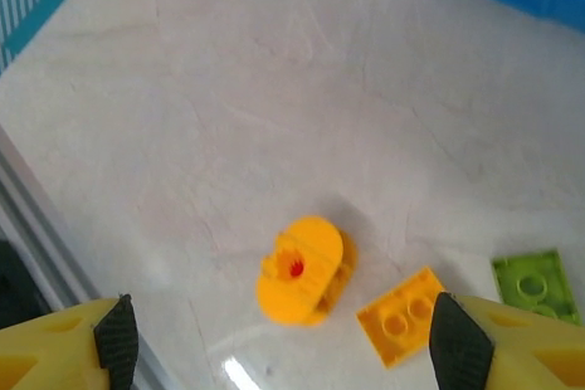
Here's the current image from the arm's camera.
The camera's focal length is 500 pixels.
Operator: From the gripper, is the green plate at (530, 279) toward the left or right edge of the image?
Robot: right
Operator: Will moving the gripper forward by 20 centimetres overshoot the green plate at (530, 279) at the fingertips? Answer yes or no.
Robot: yes
